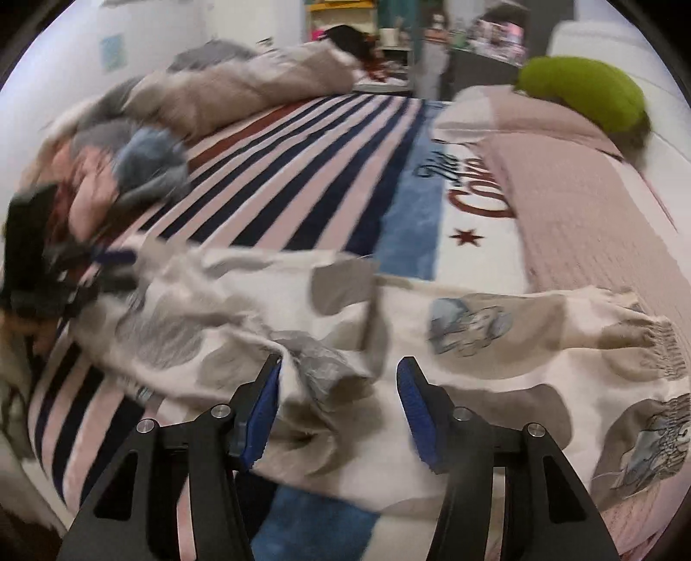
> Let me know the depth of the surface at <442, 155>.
43.5 centimetres
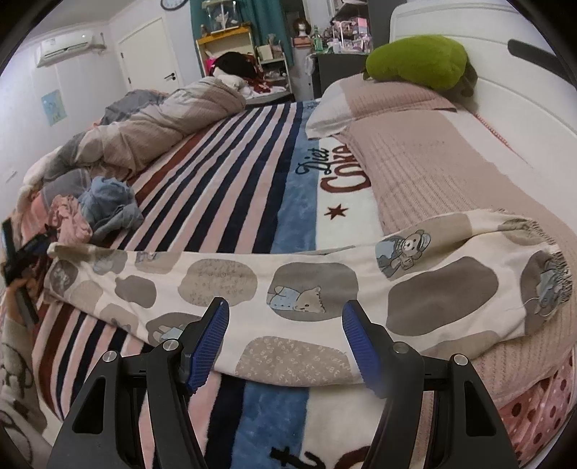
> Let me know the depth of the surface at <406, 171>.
30.7 centimetres
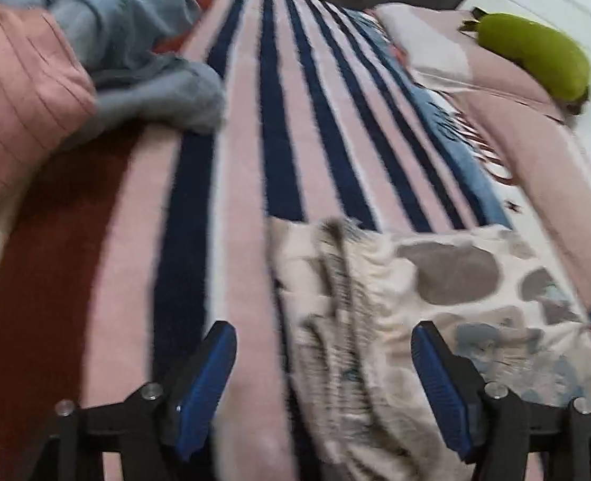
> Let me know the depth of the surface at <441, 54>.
61.8 centimetres
